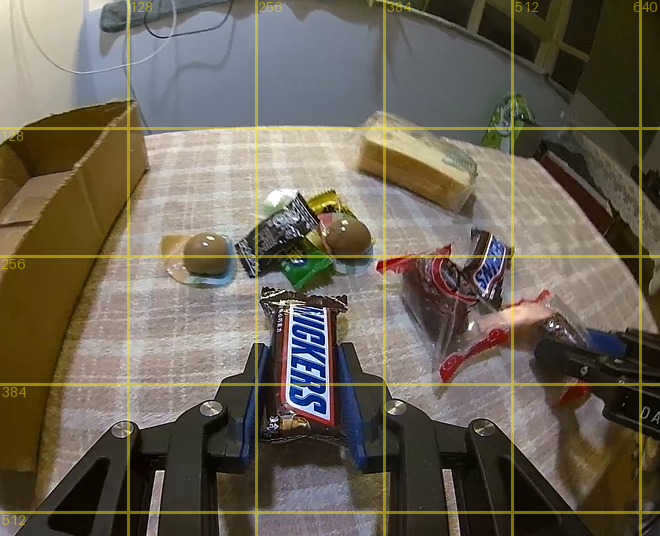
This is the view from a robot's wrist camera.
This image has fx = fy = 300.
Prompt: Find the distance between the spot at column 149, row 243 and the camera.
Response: 16.3 cm

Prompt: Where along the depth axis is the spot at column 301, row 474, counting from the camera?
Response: 10.0 cm

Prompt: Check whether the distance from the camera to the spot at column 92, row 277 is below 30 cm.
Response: yes

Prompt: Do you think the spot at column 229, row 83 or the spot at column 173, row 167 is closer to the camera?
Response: the spot at column 173, row 167

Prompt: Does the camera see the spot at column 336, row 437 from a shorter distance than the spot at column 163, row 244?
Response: yes

